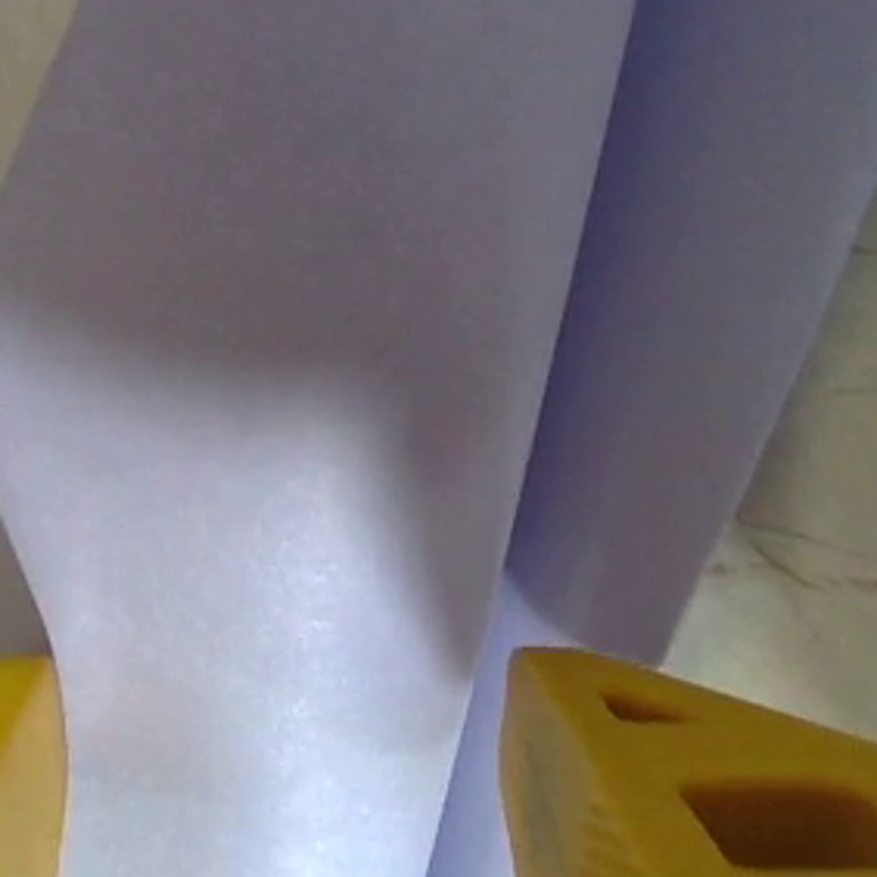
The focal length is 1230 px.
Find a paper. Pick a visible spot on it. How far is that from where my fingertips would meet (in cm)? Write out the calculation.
Where the fingertips would meet: pixel (279, 720), depth ≈ 9.3 cm
Paper: pixel (244, 371), depth ≈ 8.6 cm
Ahead = object depth - fingertip depth = 8.6 - 9.3 = -0.7 cm
Right of the fingertips ≈ -0.3 cm
Down from the fingertips ≈ -2.7 cm
Distance = √(ahead² + right² + down²) = √((-0.7)² + (-0.3)² + (-2.7)²) = 2.8 cm
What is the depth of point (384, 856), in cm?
9.9
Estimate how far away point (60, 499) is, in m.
0.092
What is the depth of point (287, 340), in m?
0.085
